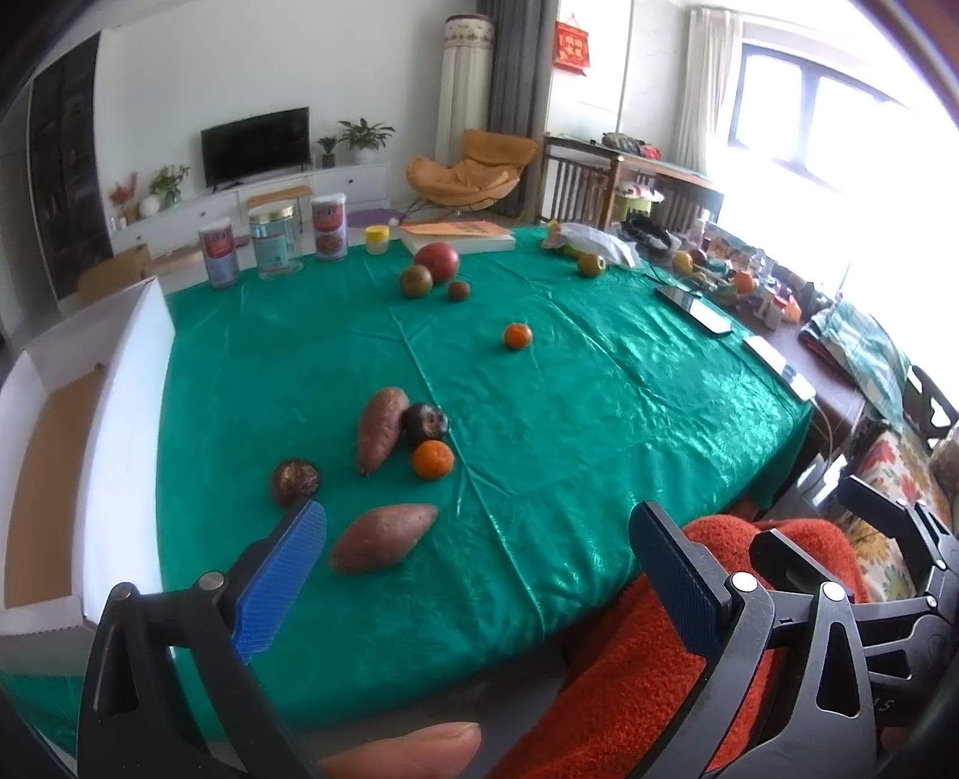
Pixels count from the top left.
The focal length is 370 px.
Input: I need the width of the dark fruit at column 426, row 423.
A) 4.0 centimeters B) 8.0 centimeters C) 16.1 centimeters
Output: A)
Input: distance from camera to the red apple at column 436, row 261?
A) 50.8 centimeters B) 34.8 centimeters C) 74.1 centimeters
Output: A)
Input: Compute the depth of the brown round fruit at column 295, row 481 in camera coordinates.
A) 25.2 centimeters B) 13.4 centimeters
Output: A)
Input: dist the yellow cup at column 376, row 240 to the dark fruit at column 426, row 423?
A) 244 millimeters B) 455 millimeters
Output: B)
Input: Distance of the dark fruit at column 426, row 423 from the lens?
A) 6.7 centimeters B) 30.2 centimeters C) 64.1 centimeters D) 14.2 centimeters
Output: B)
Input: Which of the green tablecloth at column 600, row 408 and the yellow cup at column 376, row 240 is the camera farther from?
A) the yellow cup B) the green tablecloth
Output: A)
